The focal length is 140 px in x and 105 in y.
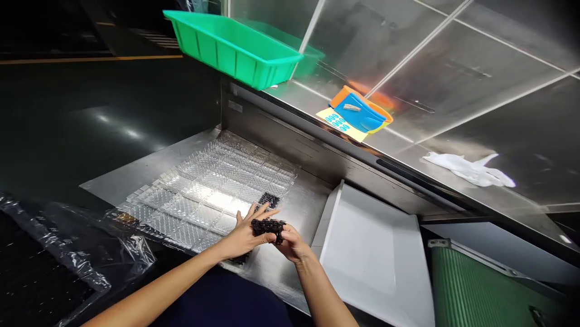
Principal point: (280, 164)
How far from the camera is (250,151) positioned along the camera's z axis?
2.332ft

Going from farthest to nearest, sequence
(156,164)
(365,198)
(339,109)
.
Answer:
1. (365,198)
2. (156,164)
3. (339,109)

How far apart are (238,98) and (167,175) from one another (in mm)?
490

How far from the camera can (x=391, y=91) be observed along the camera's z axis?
0.351 metres

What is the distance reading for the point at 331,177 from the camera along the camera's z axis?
0.766 m

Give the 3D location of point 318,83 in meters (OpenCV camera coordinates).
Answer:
(0.107, -0.301, 0.401)

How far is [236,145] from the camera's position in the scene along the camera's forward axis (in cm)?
70.8

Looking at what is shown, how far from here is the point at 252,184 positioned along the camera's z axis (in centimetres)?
60.8

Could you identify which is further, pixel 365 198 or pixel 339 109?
pixel 365 198

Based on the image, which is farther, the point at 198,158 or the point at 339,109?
the point at 198,158

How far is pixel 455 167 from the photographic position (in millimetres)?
375

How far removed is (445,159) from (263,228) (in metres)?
0.513

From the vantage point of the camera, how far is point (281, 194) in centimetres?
61.0

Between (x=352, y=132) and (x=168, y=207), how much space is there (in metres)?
0.630

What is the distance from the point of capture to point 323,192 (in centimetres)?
70.7

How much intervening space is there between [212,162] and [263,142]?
0.912 ft

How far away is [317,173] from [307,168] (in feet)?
0.226

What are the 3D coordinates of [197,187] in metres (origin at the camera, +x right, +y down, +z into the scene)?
(-0.317, 0.120, 0.551)

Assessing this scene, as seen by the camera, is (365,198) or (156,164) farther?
(365,198)

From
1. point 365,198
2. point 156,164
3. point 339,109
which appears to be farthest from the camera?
point 365,198

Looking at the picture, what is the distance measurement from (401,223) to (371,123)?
715 mm

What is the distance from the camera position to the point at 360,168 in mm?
610

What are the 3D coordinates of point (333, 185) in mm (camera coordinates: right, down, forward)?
(282, 150, 762)
